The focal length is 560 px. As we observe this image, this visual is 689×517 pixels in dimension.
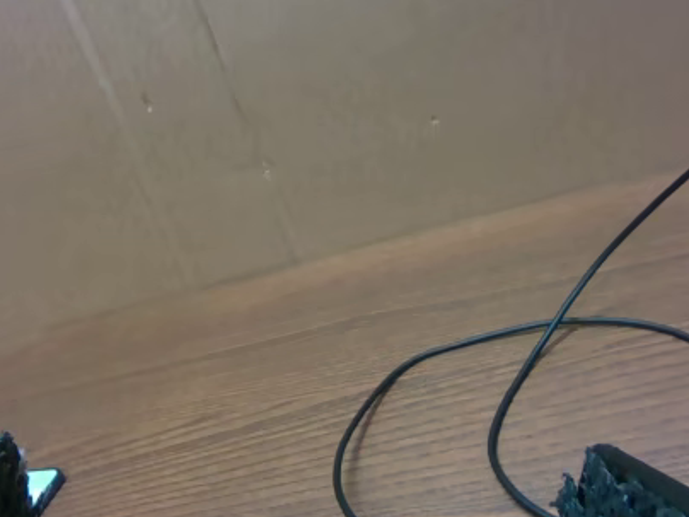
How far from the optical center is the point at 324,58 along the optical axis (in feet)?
1.862

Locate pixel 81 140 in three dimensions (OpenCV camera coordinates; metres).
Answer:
(-0.308, -0.138, 0.629)

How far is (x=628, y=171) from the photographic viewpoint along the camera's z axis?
587 mm

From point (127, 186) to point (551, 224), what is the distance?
18.65 inches

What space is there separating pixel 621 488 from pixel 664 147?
0.582 meters

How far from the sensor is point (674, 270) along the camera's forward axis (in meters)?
0.428

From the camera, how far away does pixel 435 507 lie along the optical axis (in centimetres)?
30.6

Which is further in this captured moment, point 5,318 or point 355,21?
point 5,318

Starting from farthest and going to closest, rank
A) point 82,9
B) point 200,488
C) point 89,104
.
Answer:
point 89,104, point 82,9, point 200,488

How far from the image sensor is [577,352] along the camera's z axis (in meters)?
0.381

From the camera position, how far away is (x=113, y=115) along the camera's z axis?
2.010 ft

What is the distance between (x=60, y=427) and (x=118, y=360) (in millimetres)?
100

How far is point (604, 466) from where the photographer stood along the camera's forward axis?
8.9cm

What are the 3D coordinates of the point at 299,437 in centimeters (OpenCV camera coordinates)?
(-3.2, 12.7, 38.9)

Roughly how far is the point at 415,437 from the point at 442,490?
4.6cm

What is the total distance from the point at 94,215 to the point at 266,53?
0.295m

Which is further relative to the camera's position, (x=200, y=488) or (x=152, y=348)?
(x=152, y=348)

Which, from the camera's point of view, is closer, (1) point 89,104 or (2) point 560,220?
(2) point 560,220

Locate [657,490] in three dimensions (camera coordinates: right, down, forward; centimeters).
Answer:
(4.3, 3.2, 7.7)

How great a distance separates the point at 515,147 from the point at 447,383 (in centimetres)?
30.0

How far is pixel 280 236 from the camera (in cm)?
65.6

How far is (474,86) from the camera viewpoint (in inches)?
22.28

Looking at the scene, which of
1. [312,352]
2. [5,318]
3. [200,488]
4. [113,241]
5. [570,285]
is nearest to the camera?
[200,488]
